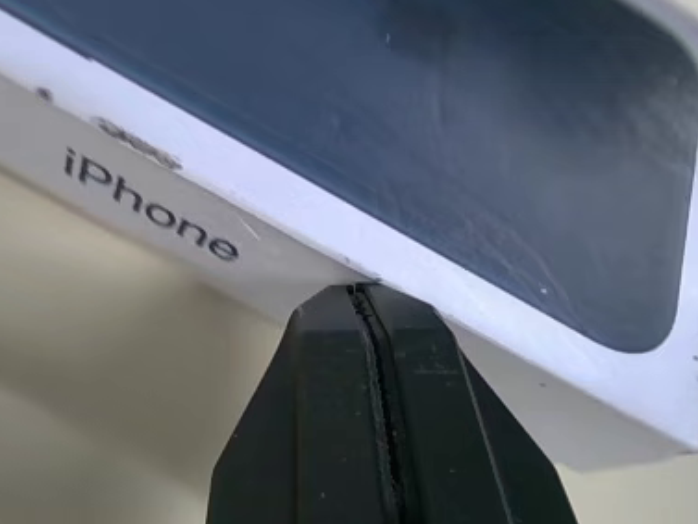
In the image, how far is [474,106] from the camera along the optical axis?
120 millimetres

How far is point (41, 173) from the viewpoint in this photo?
104mm

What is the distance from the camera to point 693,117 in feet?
0.479

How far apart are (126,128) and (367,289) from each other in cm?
3.7

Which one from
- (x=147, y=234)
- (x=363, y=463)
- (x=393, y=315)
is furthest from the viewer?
(x=147, y=234)

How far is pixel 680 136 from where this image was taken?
14.1 cm

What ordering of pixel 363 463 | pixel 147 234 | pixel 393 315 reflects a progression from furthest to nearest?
pixel 147 234 > pixel 393 315 > pixel 363 463

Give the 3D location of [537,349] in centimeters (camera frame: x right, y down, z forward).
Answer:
(2.6, 1.2, 10.4)

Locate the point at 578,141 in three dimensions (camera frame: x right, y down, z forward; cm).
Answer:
(3.9, -2.1, 12.8)

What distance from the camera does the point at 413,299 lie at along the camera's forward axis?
9.2 cm

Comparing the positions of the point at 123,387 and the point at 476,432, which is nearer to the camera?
the point at 476,432

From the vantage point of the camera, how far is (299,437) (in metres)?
0.064

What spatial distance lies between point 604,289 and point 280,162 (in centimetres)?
5.4

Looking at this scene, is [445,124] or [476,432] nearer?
[476,432]

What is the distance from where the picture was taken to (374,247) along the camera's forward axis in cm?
10.0

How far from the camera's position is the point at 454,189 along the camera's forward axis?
0.110 m

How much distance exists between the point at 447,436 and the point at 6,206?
84 millimetres

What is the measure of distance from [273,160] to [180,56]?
0.064 feet

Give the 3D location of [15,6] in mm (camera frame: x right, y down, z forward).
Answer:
(-44, -34, 92)

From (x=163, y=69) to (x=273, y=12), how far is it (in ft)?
0.071

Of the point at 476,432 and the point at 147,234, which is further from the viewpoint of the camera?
the point at 147,234

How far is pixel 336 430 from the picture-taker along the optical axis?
2.55 inches

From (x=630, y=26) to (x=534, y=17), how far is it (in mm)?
25
